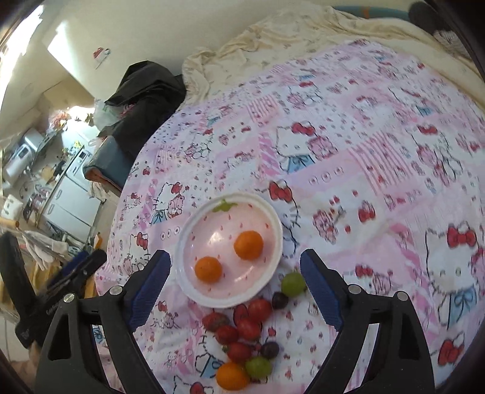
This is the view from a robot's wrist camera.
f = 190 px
> Which would hide a larger part of the camera image when carried close to the lens, the orange at pixel column 248, row 245 or the plate at pixel column 211, row 232?
The plate
> If a gripper carried one of them right in front of its camera, which would leave less of the scene visible, the orange at pixel column 248, row 245 or the plate at pixel column 211, row 232?
The plate
